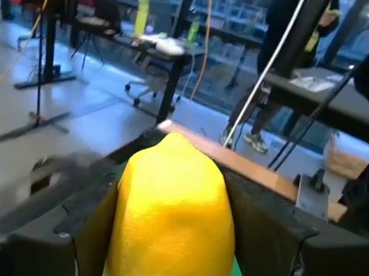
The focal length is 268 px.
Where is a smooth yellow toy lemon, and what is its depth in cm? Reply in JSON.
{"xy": [169, 209], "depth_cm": 8.3}
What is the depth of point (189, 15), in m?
2.635
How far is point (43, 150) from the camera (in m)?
1.823
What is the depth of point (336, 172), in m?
2.436
